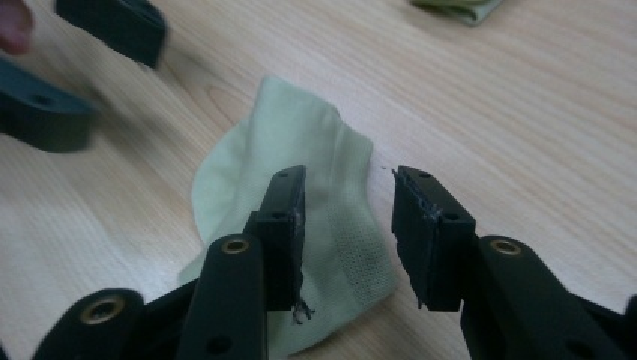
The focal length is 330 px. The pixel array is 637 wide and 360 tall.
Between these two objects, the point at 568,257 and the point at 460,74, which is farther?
the point at 460,74

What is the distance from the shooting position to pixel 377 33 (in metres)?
0.18

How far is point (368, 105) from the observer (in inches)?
6.23

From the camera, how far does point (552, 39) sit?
0.17 m

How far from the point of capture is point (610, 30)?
0.17 metres

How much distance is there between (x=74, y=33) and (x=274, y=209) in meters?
0.19

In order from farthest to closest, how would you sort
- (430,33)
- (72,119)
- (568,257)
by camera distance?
(430,33) > (568,257) > (72,119)

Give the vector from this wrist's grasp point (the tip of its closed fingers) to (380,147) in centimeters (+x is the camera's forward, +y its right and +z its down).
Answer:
(3.6, 2.0, -2.1)

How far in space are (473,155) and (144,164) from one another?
148 millimetres

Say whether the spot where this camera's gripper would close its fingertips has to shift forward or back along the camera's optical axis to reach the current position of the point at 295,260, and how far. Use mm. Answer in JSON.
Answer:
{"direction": "back", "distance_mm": 40}

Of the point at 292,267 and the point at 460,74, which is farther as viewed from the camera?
the point at 460,74

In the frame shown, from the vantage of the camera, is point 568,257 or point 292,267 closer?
point 292,267

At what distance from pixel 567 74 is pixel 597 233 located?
83 millimetres

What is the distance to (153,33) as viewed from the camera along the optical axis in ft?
0.42

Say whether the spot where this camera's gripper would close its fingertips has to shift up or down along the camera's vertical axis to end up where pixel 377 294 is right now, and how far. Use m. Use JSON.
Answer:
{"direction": "down", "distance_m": 0.035}

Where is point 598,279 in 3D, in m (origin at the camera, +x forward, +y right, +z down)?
(0.122, 0.105, 0.038)

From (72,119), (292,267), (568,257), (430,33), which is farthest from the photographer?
(430,33)

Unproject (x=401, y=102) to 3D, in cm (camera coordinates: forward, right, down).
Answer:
(15.9, 4.1, -3.7)

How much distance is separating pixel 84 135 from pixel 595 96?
0.22m

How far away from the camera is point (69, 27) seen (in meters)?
0.19

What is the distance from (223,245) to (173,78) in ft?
0.44

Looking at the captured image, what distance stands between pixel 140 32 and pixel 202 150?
53mm

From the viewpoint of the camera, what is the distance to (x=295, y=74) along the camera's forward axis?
0.552ft

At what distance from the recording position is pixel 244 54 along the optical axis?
0.17 m

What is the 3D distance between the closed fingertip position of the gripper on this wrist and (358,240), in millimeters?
17

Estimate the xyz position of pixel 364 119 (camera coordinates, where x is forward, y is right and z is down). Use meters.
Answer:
(0.155, 0.022, -0.029)

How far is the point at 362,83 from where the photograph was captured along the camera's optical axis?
0.16m
